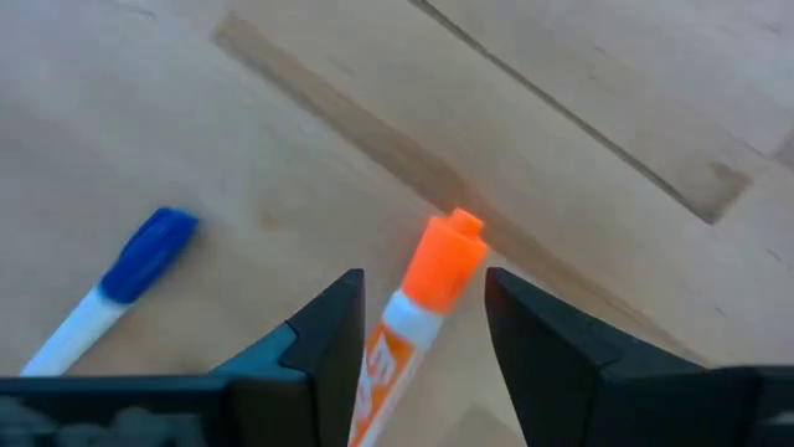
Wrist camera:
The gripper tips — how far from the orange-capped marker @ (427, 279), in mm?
Around 5 millimeters to the orange-capped marker @ (427, 279).
